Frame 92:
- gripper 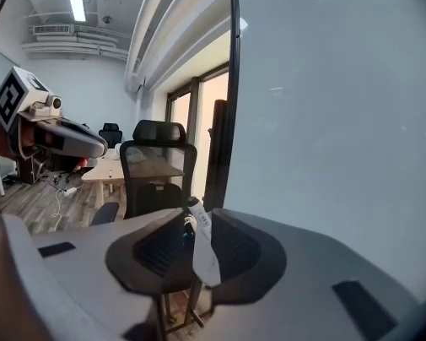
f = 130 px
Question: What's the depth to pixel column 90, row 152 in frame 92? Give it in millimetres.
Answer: 125 mm

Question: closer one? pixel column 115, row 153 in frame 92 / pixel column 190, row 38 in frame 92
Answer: Pixel column 190, row 38 in frame 92

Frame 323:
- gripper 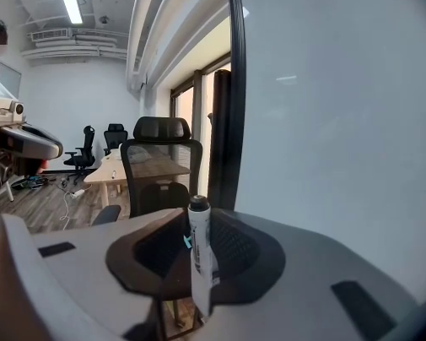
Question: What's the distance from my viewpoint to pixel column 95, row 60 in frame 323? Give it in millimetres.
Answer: 1379 mm

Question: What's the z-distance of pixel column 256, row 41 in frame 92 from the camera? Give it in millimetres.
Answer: 122 mm

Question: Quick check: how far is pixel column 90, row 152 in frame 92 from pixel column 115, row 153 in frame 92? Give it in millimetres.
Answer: 1331 mm

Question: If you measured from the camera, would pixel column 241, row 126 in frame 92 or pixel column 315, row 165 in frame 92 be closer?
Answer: Pixel column 315, row 165 in frame 92

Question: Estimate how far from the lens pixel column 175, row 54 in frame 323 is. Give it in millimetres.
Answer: 1065 mm

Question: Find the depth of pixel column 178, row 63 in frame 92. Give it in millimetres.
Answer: 1089 mm

